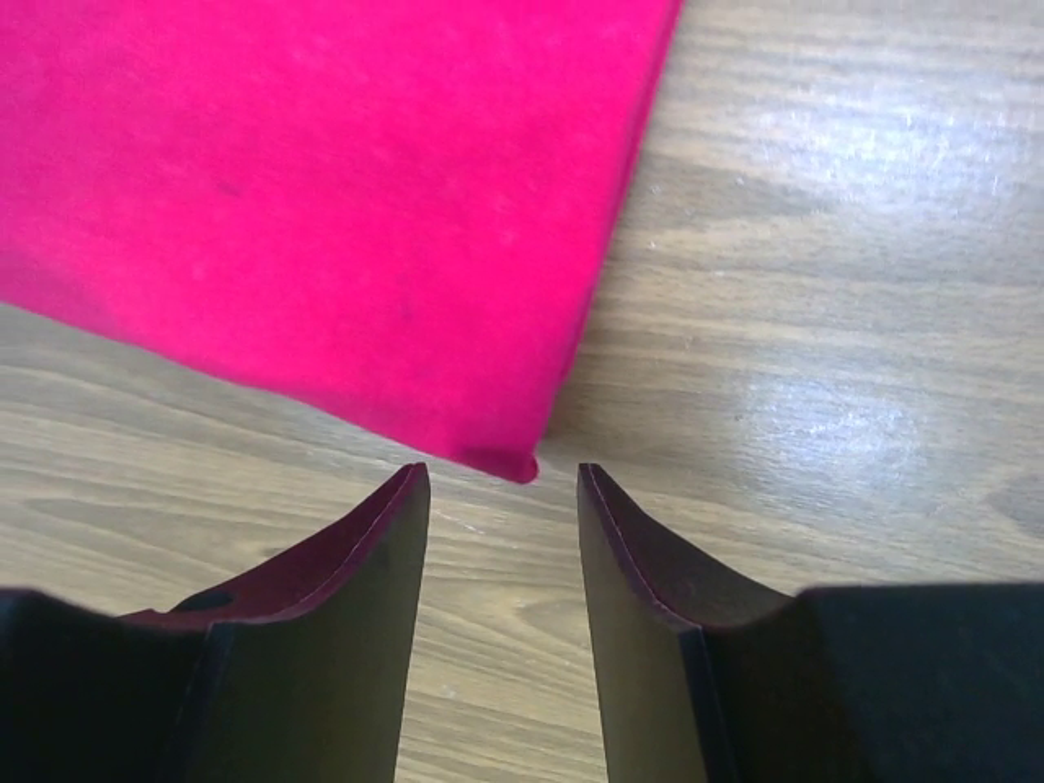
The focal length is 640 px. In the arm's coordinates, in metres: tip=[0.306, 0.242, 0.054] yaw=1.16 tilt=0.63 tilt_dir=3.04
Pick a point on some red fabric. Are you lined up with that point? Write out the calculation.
Red fabric: at (343, 204)
Going straight down, the gripper lands at: (531, 430)
Error right in the image ≈ -0.048 m
Error up in the image ≈ 0.062 m
Image right, in the arm's axes = (cos(yaw), sin(yaw)) = (cos(1.16), sin(1.16)) = (0.399, 0.917)
Image up, in the arm's axes = (-sin(yaw), cos(yaw)) = (-0.917, 0.399)
Move = error right × image right + error up × image up = -0.048 × (0.399, 0.917) + 0.062 × (-0.917, 0.399) = (-0.076, -0.019) m
Target = tip + move = (0.306, 0.242) + (-0.076, -0.019) = (0.230, 0.223) m
Length of the move = √((-0.076)² + (-0.019)²) = 0.078 m
Lined up (within 0.02 m)? 0.078 ≥ 0.02, so no
